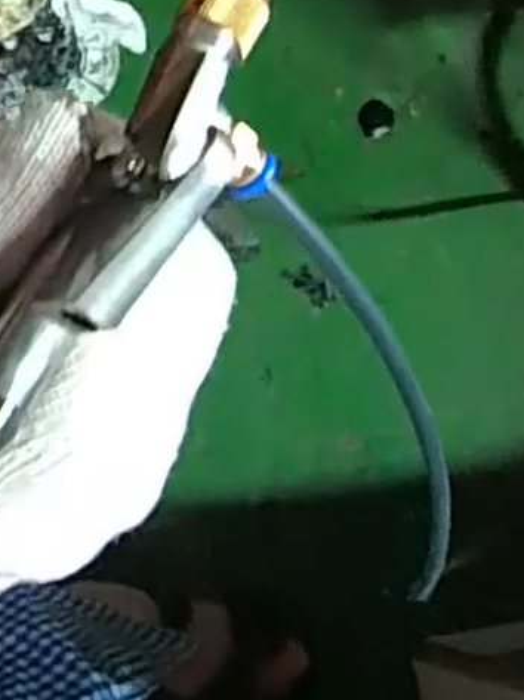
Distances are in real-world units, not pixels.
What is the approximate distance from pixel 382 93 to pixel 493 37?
127 millimetres

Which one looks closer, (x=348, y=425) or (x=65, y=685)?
(x=65, y=685)

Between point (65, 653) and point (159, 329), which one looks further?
point (65, 653)

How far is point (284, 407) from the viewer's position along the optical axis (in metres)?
0.883

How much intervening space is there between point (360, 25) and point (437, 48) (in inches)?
3.07

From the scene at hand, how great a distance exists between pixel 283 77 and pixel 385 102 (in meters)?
0.099

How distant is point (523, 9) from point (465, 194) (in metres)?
0.198

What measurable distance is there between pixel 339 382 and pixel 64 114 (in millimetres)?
715

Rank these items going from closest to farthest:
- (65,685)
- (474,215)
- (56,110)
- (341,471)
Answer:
(56,110)
(65,685)
(341,471)
(474,215)

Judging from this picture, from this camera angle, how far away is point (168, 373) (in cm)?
21.7

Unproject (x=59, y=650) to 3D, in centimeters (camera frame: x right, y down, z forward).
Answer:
(-10.6, 15.7, 53.0)

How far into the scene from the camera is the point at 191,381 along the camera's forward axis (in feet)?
0.738

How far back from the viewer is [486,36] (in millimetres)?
973

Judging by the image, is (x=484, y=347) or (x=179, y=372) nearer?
(x=179, y=372)

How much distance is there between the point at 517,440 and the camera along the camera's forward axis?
0.902 m

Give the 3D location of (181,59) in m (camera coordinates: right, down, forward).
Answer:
(-0.016, -0.059, 0.199)

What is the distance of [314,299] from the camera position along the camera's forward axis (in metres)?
0.916

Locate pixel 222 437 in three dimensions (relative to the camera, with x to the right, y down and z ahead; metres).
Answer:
(-0.034, 0.075, 0.869)

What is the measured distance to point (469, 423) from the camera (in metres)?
0.897

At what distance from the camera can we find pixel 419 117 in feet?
3.126

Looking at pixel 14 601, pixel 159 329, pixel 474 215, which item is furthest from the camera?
pixel 474 215

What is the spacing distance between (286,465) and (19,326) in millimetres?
698

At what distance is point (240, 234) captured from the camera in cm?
88.8
